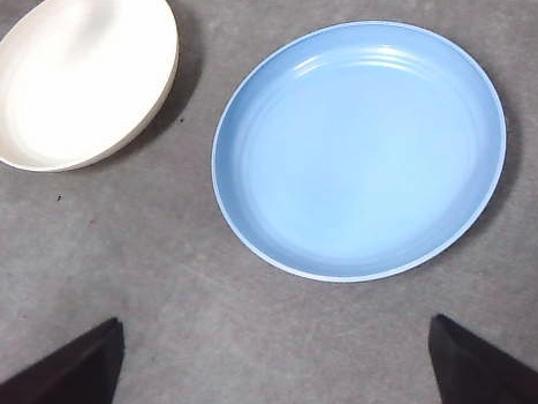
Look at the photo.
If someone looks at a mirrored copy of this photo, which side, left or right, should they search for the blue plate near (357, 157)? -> left
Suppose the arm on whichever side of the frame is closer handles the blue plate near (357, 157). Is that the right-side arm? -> yes
